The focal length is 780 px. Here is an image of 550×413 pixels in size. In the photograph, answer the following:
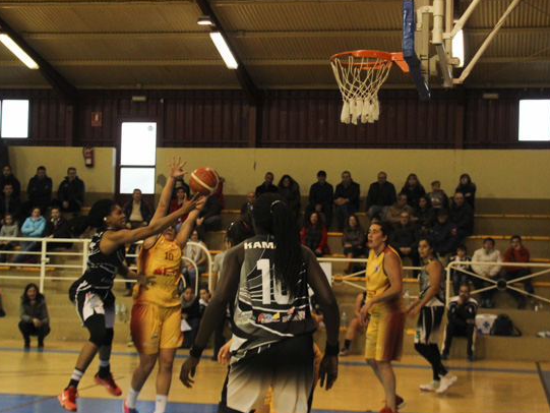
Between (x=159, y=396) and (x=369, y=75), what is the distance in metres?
6.70

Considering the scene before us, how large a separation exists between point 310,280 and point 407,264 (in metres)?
12.5

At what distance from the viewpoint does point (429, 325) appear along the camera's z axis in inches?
365

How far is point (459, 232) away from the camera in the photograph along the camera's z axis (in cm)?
1616

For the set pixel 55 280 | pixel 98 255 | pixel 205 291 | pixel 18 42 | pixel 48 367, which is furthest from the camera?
pixel 18 42

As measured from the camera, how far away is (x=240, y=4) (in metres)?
17.8

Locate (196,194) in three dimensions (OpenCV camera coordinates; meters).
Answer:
(-0.64, -0.10, 6.40)

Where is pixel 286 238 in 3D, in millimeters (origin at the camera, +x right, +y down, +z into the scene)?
(60, 171, 4157)

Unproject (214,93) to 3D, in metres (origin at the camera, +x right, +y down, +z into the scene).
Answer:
(-1.74, -3.23, 22.35)

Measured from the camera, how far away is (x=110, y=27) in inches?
760

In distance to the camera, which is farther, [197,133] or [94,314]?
[197,133]

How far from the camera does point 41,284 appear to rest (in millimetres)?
15455

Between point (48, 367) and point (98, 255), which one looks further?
point (48, 367)

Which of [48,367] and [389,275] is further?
[48,367]

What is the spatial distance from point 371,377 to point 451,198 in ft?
30.0

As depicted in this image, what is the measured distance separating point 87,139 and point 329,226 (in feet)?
27.1

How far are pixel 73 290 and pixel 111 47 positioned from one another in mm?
14060

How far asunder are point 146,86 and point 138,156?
2036 mm

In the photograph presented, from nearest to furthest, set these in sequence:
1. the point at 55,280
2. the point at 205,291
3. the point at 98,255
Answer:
1. the point at 98,255
2. the point at 205,291
3. the point at 55,280

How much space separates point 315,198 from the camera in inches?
751

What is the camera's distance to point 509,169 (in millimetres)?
19494

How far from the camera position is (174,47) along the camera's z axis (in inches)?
784

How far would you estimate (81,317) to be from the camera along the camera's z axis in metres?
7.23
